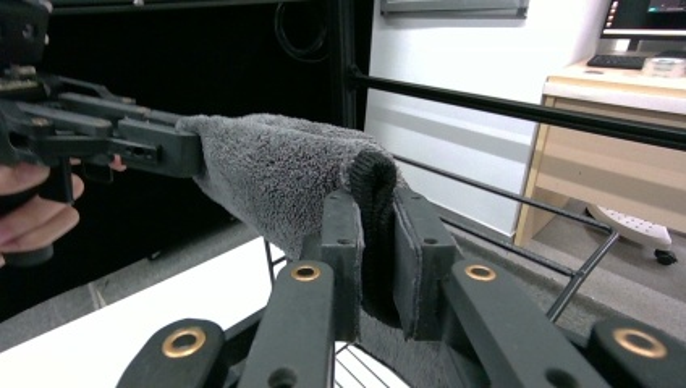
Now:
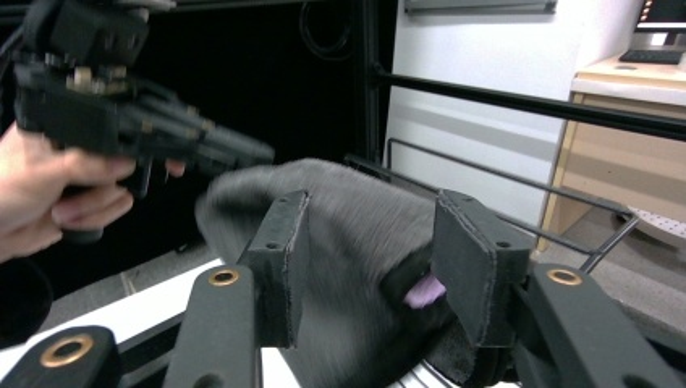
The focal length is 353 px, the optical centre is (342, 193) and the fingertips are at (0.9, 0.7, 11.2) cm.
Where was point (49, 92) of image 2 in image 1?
out of view
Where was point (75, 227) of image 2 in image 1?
[12, 250]
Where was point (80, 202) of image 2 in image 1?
[10, 223]
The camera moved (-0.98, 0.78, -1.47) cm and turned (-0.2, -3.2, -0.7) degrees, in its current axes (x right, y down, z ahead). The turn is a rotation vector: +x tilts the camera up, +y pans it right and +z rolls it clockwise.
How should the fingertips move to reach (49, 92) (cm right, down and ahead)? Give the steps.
Match in image 1: out of view, so can't triangulate
Depth by eye ≈ 17.8 cm
Right of the camera = (x − centre x) × depth ÷ focal length = (49 − 342) × 17.8 ÷ 353 = -14.8 cm
Down from the camera = (y − centre y) × depth ÷ focal length = (92 − 193) × 17.8 ÷ 353 = -5.1 cm
From the fingertips = (right, down, depth) − fingertips = (-14.8, -5.1, 17.8) − (0.9, 0.7, 11.2) = (-15.7, -5.8, 6.6) cm
Would the fingertips close on that exact spot? no
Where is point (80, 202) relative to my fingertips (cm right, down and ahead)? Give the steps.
Match in image 1: (10, 223)
Lens distortion: small
With the camera's turn undone = (10, 223) rotated by (0.2, 3.2, 0.7) degrees = (45, 217)
Disparity in x = 45 − 80 = -35 px
Pixels from centre = 45 − 342 = -297 px
Depth = (focal length × move right − pixels from centre × move ahead) ÷ disparity = (353 × (-0.98) − (-297) × (-1.47)) ÷ (-35) = (-345.94 − 436.59) ÷ (-35) = -782.53 ÷ (-35) = 22.4 cm
Right of the camera ≈ -16.8 cm
Down from the camera ≈ 0.6 cm
From the fingertips = (right, down, depth) − fingertips = (-16.8, 0.6, 22.4) − (0.9, 0.7, 11.2) = (-17.7, -0.1, 11.2) cm
Would the fingertips close on that exact spot? no
